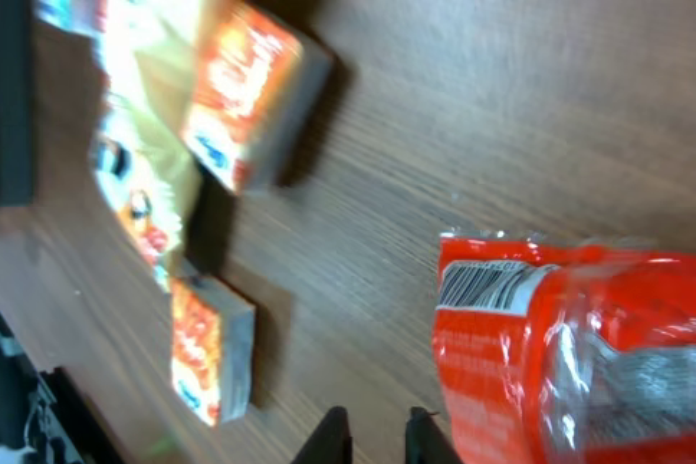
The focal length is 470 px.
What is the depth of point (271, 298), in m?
0.254
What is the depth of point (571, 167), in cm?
15.0
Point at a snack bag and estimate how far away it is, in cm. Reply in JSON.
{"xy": [265, 65], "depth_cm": 19.1}
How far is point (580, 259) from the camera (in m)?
0.135
